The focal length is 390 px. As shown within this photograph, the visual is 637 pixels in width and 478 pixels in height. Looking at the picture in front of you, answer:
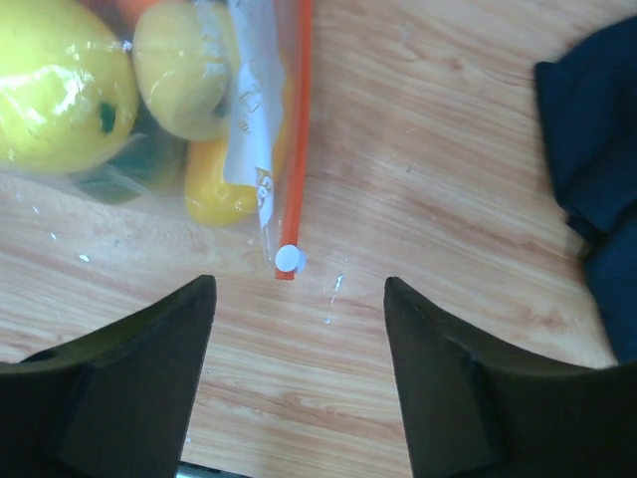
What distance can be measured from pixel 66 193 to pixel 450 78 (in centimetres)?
29.8

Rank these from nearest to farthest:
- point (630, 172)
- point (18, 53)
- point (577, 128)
point (18, 53) → point (630, 172) → point (577, 128)

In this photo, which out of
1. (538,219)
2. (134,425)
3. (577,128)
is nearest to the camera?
(134,425)

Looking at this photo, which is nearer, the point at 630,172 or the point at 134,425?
the point at 134,425

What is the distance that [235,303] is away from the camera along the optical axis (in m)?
0.299

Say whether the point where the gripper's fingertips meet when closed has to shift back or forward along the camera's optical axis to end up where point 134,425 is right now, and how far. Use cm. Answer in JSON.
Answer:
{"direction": "back", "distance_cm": 6.6}

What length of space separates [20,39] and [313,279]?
0.221 metres

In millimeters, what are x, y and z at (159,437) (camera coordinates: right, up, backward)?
(-39, -50, -96)

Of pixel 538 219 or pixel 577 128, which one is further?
pixel 538 219

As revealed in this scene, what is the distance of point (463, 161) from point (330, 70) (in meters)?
0.126

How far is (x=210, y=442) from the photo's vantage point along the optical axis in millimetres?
310

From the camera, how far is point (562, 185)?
11.65 inches

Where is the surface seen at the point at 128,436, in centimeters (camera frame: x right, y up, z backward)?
(-3.9, -4.2, -8.0)

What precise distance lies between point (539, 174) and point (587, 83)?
0.239 feet

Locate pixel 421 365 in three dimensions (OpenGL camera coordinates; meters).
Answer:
(0.027, -0.033, -0.098)

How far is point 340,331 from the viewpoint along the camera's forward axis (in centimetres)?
31.2

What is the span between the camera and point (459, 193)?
31.0 cm

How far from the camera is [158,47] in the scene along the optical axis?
173mm

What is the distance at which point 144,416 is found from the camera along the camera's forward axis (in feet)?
0.287

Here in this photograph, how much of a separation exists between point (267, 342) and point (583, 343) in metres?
0.280

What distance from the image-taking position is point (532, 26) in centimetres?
30.1

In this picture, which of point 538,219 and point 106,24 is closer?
point 106,24

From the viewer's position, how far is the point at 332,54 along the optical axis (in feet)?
0.935

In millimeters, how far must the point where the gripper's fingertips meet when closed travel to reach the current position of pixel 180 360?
53

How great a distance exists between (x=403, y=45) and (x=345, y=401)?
286 millimetres

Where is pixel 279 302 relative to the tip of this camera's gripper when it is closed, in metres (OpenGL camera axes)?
(-0.022, -0.032, -0.154)

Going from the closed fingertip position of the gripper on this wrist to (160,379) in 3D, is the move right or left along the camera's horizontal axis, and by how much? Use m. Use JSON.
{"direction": "left", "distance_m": 0.032}
